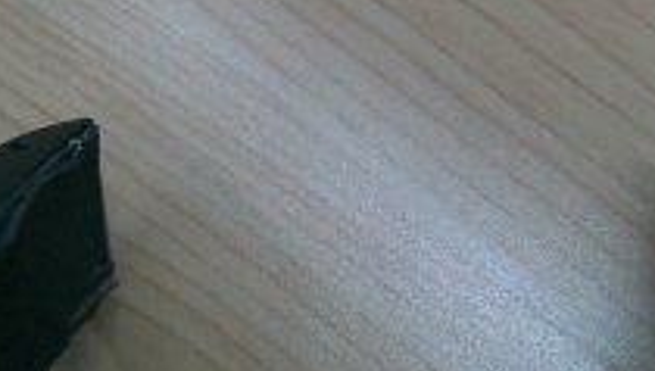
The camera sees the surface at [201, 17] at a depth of 0.117 m.
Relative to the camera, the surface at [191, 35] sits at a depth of 0.116 m.
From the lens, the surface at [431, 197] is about 0.105 m away.
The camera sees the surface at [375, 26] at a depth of 0.115 m.
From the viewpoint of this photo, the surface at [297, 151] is 0.108 m away.
